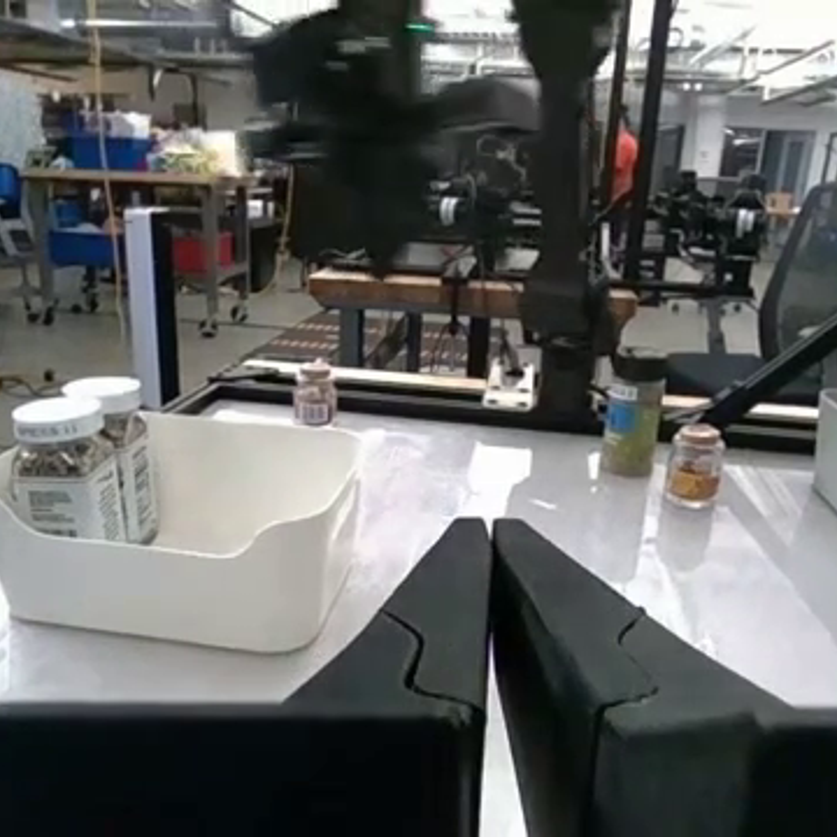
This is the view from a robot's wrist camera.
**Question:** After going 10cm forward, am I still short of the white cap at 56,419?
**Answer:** Yep

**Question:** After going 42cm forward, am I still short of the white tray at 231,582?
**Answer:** Nope

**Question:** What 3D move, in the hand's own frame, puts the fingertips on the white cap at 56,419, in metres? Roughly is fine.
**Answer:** Left: 0.20m / down: 0.07m / forward: 0.26m

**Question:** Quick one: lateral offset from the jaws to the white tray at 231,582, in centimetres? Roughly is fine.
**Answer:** Left: 11cm

